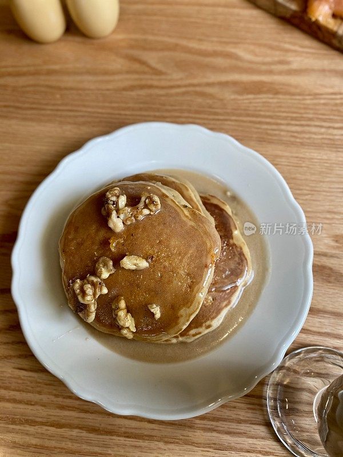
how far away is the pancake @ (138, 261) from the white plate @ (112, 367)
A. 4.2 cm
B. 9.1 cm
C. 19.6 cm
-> B. 9.1 cm
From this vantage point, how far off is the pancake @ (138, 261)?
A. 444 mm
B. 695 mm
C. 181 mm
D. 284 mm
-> A. 444 mm
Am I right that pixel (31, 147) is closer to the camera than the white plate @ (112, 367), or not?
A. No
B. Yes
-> A. No
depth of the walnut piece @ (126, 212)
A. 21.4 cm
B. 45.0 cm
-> B. 45.0 cm
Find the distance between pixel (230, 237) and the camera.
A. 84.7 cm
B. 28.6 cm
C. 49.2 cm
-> C. 49.2 cm
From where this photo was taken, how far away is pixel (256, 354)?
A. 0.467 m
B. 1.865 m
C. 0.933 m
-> A. 0.467 m
